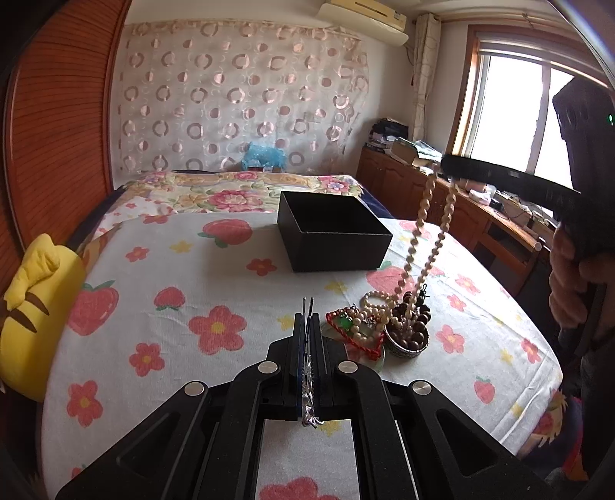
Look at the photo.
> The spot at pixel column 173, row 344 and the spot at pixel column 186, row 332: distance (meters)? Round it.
about 0.02 meters
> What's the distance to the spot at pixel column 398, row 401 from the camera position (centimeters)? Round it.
about 6 centimeters
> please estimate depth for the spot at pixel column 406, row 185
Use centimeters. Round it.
about 172 centimeters
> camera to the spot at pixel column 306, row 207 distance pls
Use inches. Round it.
about 15 inches
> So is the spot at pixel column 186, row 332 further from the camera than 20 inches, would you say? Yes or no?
no
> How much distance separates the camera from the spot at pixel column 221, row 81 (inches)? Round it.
about 57 inches
